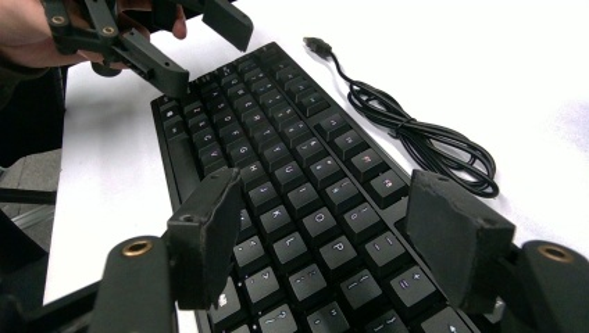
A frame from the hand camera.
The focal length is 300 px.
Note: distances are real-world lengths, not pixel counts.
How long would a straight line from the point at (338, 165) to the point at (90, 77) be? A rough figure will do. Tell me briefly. Roughly 35 centimeters.
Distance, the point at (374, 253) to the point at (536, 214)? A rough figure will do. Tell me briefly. Straight line: 9 centimeters.
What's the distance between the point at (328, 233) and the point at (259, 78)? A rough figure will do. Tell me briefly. 15 centimeters
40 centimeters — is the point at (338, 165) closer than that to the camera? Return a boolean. true
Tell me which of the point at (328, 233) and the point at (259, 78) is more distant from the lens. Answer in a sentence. The point at (259, 78) lies farther out.
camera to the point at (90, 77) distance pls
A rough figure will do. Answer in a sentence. That's 36 centimeters.
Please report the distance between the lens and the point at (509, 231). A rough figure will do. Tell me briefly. Maybe 6 centimeters.
